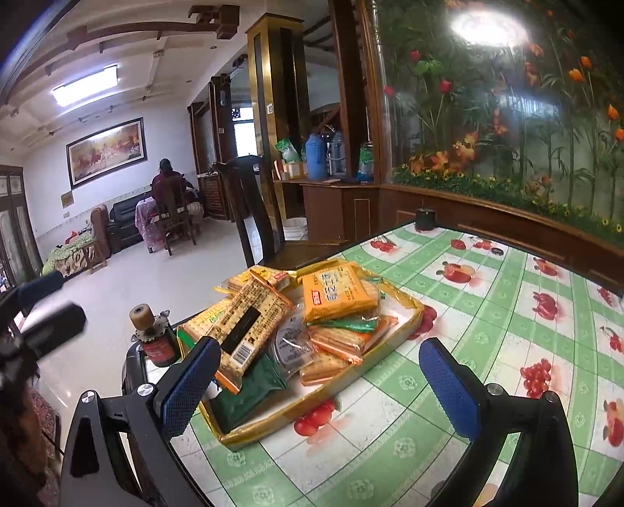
Which is further off, the point at (330, 96) or the point at (231, 126)?
The point at (330, 96)
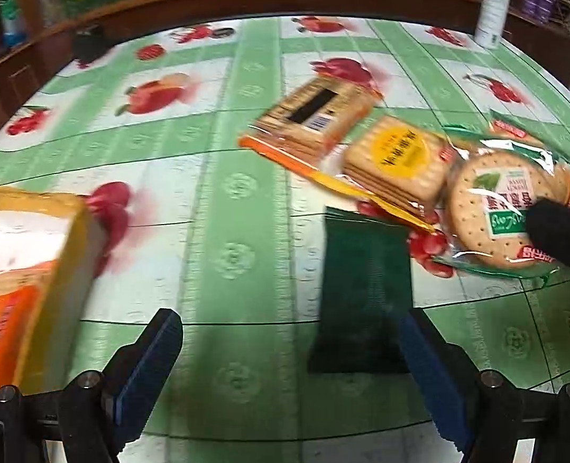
Which is further off, the point at (406, 159) or the point at (359, 258)?
The point at (406, 159)
